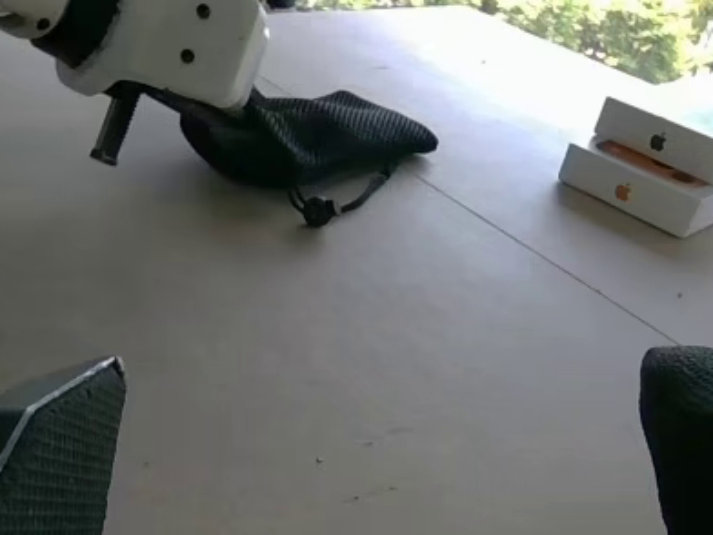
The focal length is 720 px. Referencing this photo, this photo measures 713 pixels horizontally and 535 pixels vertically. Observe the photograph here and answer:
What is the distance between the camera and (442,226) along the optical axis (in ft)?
1.380

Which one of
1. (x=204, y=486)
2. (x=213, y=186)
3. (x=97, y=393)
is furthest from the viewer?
(x=213, y=186)

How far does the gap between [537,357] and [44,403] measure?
27.3cm

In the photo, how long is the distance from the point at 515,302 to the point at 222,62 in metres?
0.177

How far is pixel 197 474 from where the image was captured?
0.233 meters

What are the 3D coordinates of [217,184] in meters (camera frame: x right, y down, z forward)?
(-0.081, -0.047, 0.418)

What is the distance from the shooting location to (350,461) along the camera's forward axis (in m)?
0.248

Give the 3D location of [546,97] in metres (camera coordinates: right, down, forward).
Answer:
(0.165, -0.147, 0.652)

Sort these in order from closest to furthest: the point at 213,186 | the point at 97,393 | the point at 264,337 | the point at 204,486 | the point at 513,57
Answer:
the point at 97,393 < the point at 204,486 < the point at 264,337 < the point at 213,186 < the point at 513,57

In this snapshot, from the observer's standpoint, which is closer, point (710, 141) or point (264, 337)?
point (264, 337)

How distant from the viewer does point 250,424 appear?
0.257 metres

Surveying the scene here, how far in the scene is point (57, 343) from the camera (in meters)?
0.279

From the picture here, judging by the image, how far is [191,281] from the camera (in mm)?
334

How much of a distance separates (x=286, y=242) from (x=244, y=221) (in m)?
0.029

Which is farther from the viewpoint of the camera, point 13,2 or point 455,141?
point 455,141

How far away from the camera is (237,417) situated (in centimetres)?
26.0

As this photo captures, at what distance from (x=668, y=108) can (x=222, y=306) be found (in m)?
0.328

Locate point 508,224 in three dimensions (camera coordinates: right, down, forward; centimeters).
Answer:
(8.9, -2.5, 43.6)

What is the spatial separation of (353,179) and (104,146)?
15.2 centimetres

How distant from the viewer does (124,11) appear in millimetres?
306

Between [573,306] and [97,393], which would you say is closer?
[97,393]

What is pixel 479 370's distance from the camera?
30.6cm

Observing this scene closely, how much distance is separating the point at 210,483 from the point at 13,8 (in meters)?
0.199
